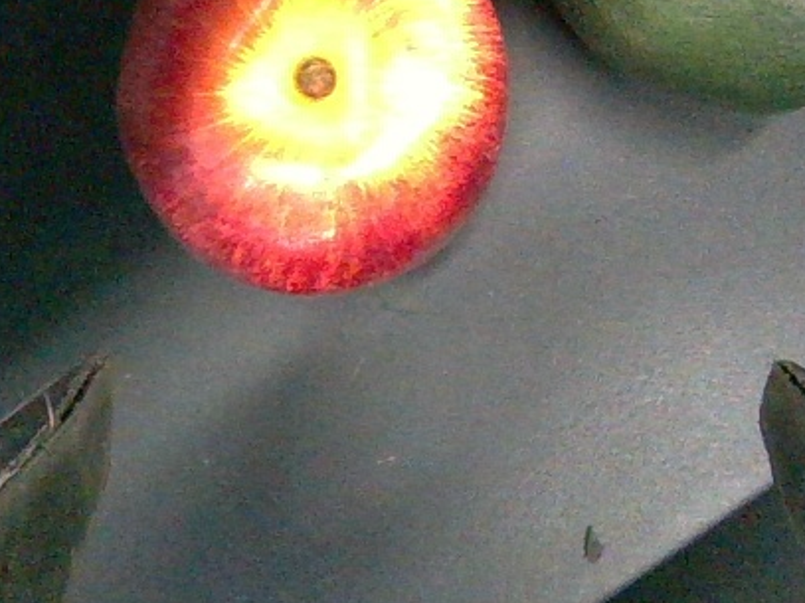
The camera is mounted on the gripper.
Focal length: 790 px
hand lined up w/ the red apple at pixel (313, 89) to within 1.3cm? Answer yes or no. No
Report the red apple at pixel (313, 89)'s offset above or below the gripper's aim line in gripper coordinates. 2.1cm up
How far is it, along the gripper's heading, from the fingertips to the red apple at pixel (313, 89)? 4.8cm
